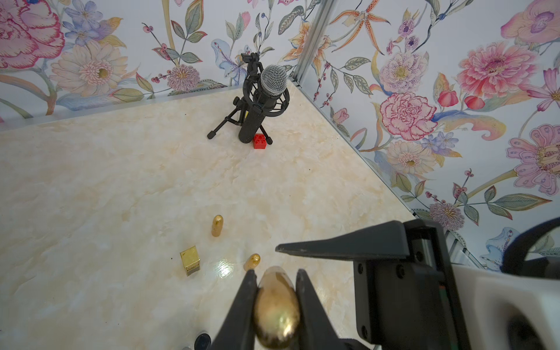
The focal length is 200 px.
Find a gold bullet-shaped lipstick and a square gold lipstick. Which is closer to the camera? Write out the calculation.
Gold bullet-shaped lipstick: pixel (277, 306), depth ≈ 7.1 cm
Square gold lipstick: pixel (190, 260), depth ≈ 29.3 cm
Depths: 7.1 < 29.3
Answer: gold bullet-shaped lipstick
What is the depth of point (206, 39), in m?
0.524
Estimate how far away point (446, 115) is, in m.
0.528
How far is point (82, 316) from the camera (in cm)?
28.1
